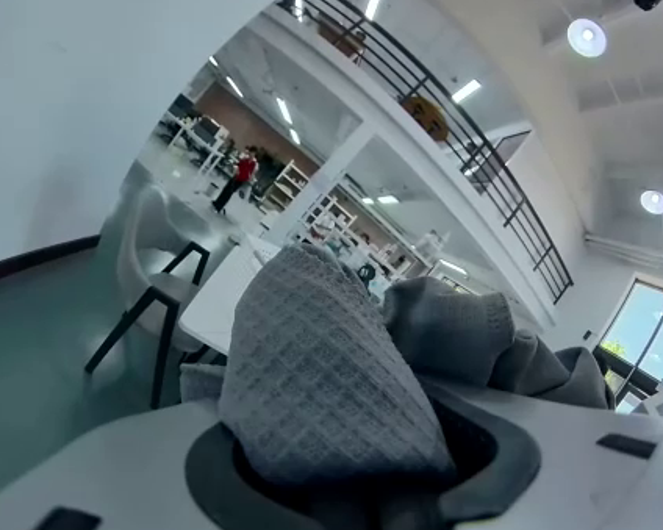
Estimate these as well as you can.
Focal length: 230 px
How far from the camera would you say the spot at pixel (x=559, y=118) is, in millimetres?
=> approx. 2532 mm
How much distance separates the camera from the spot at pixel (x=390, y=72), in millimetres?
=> approx. 2924 mm
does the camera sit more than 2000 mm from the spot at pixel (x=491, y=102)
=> yes
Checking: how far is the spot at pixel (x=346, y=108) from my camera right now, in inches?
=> approx. 111.2 in
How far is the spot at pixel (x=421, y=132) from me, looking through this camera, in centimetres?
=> approx. 272.5 cm
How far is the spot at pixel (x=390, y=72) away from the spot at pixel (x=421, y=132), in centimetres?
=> approx. 125.1 cm
